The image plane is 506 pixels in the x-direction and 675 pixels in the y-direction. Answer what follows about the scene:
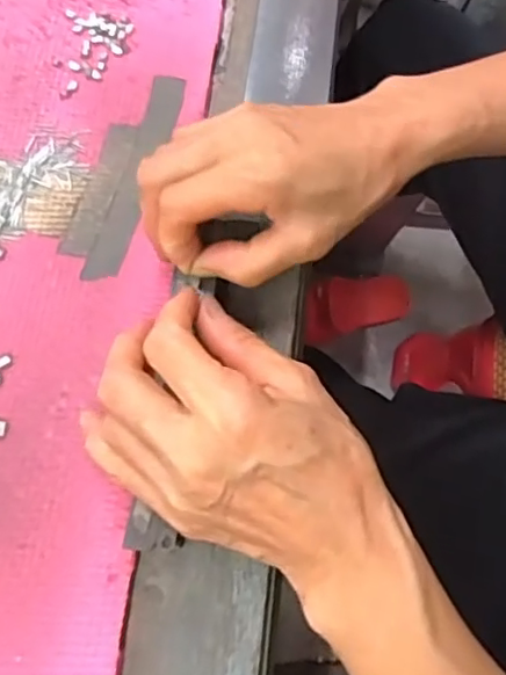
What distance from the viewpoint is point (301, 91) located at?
37.1 cm

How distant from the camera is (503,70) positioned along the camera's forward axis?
12.03 inches

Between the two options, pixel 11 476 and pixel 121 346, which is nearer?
pixel 121 346

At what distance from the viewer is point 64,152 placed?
37.1 cm

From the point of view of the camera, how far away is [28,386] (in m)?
0.350

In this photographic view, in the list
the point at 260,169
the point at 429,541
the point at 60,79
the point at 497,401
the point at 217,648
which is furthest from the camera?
the point at 497,401

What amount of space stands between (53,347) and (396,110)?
0.670 feet

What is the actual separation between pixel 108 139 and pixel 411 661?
11.26 inches

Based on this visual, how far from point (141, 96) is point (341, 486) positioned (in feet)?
0.783

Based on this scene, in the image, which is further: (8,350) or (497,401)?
(497,401)

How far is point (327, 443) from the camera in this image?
27.8 centimetres

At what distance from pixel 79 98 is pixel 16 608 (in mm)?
253

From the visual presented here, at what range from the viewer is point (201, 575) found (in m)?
0.338

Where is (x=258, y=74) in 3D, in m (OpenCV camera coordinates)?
(0.003, -0.156, 0.372)

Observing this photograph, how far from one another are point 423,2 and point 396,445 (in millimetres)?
370

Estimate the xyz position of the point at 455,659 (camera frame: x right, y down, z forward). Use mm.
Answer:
(79, 118, 277)

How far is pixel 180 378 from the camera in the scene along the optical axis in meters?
0.271

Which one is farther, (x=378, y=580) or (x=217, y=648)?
(x=217, y=648)

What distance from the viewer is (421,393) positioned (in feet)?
1.870

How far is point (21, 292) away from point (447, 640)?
0.251m

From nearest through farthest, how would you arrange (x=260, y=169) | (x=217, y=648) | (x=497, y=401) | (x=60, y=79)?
(x=260, y=169) < (x=217, y=648) < (x=60, y=79) < (x=497, y=401)

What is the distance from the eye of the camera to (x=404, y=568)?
0.280m

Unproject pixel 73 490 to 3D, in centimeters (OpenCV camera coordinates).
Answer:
(-8.0, 6.5, 34.1)
